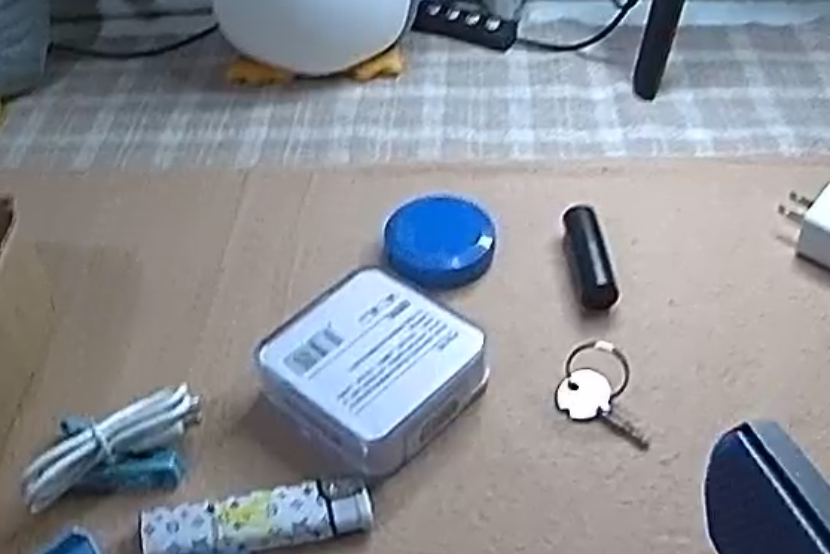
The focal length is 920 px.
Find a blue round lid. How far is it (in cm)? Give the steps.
Location: (439, 242)
Endpoints: (380, 235), (495, 251)
Size in the image = √((495 - 380)² + (251 - 235)²) = 116 px
True size ≈ 5.1 cm
Distance = focal length · true size / size in the image = 920 · 5.1 / 116 = 40.4 cm
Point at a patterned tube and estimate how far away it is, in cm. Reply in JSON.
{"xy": [253, 513], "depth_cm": 30.5}
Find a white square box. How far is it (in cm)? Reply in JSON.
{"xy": [372, 368], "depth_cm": 33.4}
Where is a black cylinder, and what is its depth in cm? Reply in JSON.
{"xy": [591, 259], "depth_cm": 37.7}
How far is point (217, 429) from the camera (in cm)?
34.8
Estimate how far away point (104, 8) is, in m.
0.640
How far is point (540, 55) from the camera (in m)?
0.538
